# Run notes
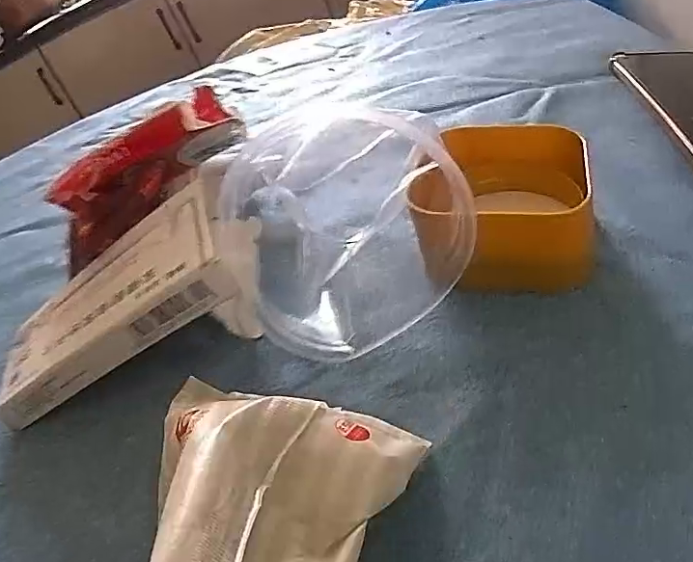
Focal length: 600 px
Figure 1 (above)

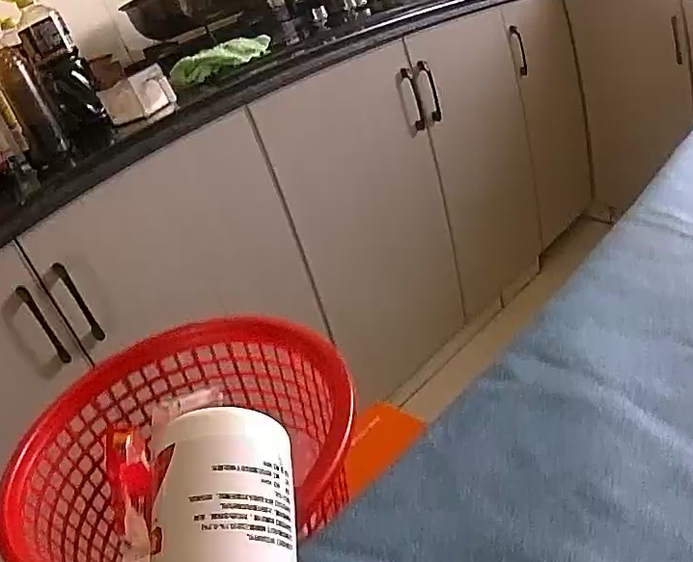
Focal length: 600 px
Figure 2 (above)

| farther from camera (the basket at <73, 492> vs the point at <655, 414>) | the basket at <73, 492> |
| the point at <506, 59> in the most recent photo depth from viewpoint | 132.4 cm |
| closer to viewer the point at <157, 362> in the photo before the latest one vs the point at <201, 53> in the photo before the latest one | the point at <157, 362> in the photo before the latest one |
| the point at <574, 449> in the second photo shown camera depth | 22.7 cm |
